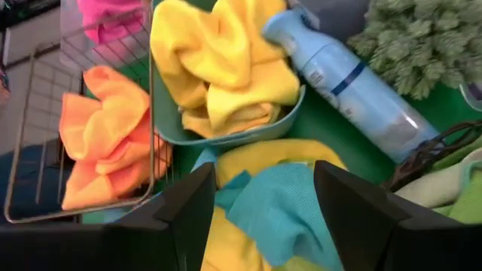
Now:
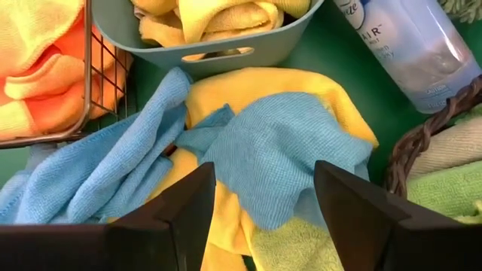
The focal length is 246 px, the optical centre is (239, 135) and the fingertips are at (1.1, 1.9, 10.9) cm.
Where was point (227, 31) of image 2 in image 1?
[241, 121]
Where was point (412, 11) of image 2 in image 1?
[372, 97]
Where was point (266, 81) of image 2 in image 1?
[274, 151]
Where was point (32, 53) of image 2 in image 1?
[114, 143]
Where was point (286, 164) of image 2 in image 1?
[285, 215]
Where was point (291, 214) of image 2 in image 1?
[291, 252]
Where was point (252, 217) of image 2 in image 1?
[265, 256]
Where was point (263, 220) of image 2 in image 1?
[273, 257]
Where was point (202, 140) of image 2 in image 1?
[228, 198]
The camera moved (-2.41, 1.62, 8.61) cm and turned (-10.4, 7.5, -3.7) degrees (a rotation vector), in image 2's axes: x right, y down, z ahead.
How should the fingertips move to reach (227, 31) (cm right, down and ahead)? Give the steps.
Same point in image 1: (241, 121)
Lens distortion: small
Without the rotation = (241, 121) rotated by (10.4, -7.5, 3.7) degrees = (211, 74)
Parallax in y = 74 - 31 = 43 px
Pixels from centre = 74 - 135 = -61 px
Depth = (focal length · move down - pixels from centre · move ahead) / parallax = (246 · 1.62 - (-61) · 8.61) / 43 = (398.52 - (-525.21)) / 43 = 923.73 / 43 = 21.5 cm
Right of the camera = (x - centre x) · depth / focal length = (227 - 239) · 21.5 / 246 = -1.0 cm
Down from the camera = (y - centre y) · depth / focal length = (31 - 135) · 21.5 / 246 = -9.1 cm
Offset = (right, down, depth) - fingertips = (-1.0, -9.1, 21.5) - (1.1, 1.9, 10.9) = (-2.1, -11.0, 10.6) cm
Is that point where the fingertips would close? no
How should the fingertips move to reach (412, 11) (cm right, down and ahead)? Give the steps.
Same point in image 1: (372, 97)
Lens distortion: small
Without the rotation = (372, 97) rotated by (10.4, -7.5, 3.7) degrees = (341, 61)
Parallax in x = 341 - 412 = -71 px
Pixels from centre = 341 - 239 = 102 px
Depth = (focal length · move right - pixels from centre · move ahead) / parallax = (246 · (-2.41) - 102 · 8.61) / (-71) = (-592.86 - 878.22) / (-71) = -1471.08 / (-71) = 20.7 cm
Right of the camera ≈ 14.8 cm
Down from the camera ≈ -10.6 cm
Offset = (right, down, depth) - fingertips = (14.8, -10.6, 20.7) - (1.1, 1.9, 10.9) = (13.7, -12.5, 9.8) cm
Is that point where the fingertips would close? no
